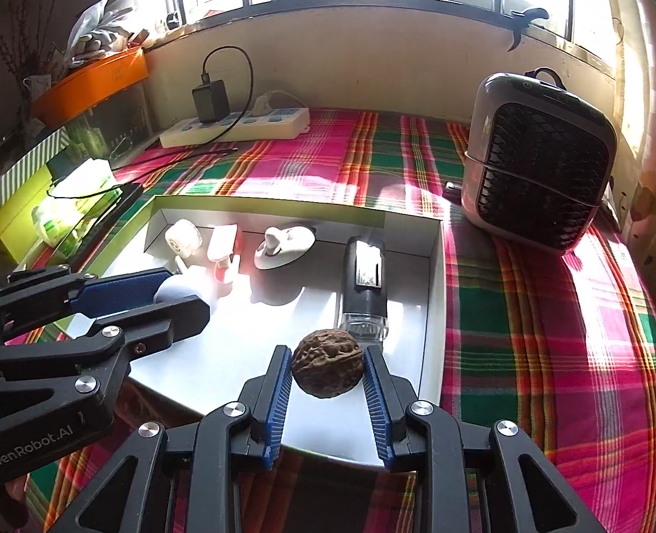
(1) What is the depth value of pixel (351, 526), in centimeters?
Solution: Roughly 9.2 centimeters.
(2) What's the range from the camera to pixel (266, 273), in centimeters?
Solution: It's roughly 19.7 centimeters from the lens.
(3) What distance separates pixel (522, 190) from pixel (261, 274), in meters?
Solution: Roughly 0.200 meters in a straight line.
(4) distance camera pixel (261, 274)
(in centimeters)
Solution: 19.6 centimeters, roughly.
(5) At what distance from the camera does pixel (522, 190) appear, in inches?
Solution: It's 6.7 inches away.
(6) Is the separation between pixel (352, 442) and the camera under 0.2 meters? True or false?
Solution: True.
